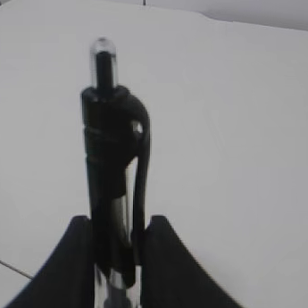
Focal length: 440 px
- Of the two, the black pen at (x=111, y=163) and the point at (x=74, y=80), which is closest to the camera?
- Of the black pen at (x=111, y=163) and the point at (x=74, y=80), the shallower in depth is the black pen at (x=111, y=163).
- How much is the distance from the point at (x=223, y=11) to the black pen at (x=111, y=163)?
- The point at (x=223, y=11) and the black pen at (x=111, y=163) are 29.6 in apart.
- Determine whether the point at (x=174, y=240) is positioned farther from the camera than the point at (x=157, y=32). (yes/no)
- no
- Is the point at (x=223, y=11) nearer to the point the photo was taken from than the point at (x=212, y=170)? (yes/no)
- no
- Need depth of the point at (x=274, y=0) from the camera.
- The point at (x=274, y=0) sits 29.2 in from the camera.
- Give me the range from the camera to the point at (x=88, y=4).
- From the lens, the point at (x=88, y=4) is about 35.2 in away.
